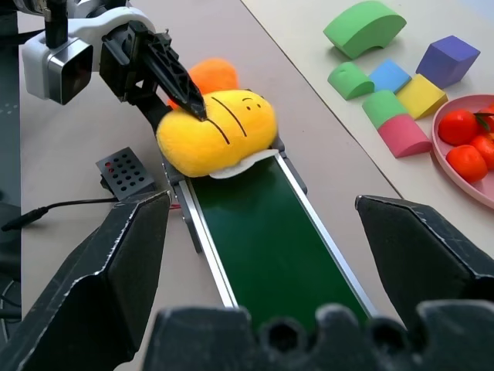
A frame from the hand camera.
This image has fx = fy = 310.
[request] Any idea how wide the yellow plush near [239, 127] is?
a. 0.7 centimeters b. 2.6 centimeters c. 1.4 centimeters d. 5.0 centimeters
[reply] d
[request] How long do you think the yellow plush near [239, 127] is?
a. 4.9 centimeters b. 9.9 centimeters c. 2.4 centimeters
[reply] b
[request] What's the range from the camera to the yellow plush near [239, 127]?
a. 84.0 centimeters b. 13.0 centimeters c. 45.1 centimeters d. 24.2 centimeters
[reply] d
